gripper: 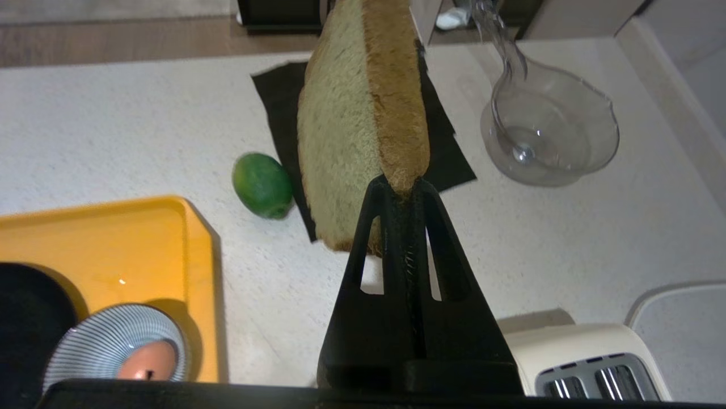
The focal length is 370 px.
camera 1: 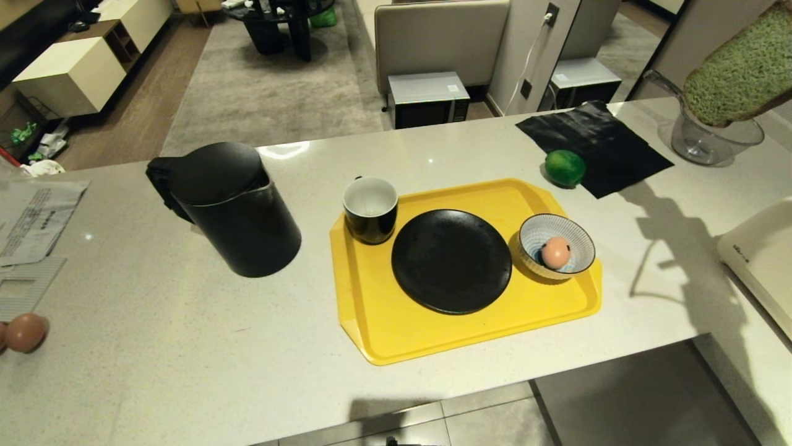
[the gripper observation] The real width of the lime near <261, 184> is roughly 9 cm.
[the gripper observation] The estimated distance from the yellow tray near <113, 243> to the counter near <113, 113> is 20 cm.
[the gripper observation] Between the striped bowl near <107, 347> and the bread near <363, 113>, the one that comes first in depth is the bread.
